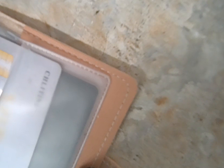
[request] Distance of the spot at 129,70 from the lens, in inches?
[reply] Around 3.5 in.
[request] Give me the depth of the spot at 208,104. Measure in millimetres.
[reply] Around 91 mm.
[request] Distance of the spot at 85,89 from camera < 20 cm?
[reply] Yes.
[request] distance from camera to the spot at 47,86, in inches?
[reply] Around 3.5 in.
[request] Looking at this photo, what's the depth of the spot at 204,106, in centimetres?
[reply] Around 9.2 cm.
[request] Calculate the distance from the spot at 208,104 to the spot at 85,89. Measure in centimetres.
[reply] Around 5.7 cm.
